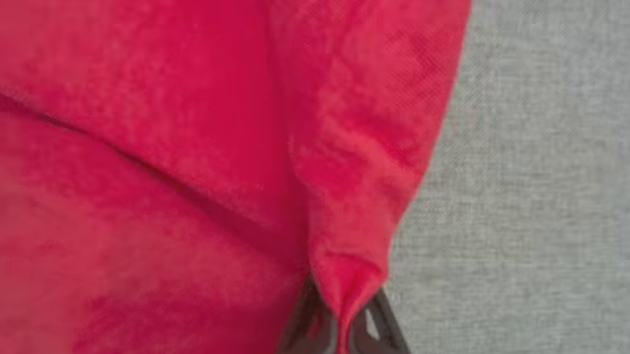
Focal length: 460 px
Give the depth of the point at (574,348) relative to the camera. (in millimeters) Depth: 121 millimeters.
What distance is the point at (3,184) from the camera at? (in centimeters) Roughly 9.8 centimeters.
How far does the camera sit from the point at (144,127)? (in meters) The point at (144,127) sits about 0.104 meters away.
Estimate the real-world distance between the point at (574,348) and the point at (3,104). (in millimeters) Somewhere around 157 millimeters.
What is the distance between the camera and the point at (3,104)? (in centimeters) Looks like 10.3 centimeters.
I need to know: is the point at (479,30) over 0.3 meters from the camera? No.
